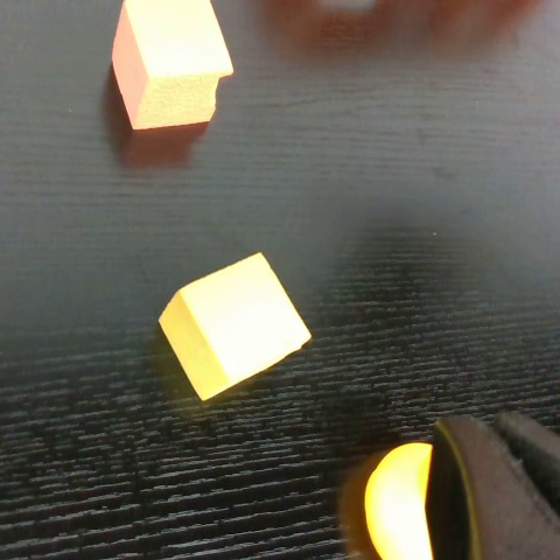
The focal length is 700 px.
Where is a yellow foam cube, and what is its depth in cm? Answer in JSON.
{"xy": [231, 323], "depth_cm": 24.3}
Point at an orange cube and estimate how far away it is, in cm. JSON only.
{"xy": [172, 57], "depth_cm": 28.0}
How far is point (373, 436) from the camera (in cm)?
28.3
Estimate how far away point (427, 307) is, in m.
0.315
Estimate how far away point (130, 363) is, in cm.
26.7
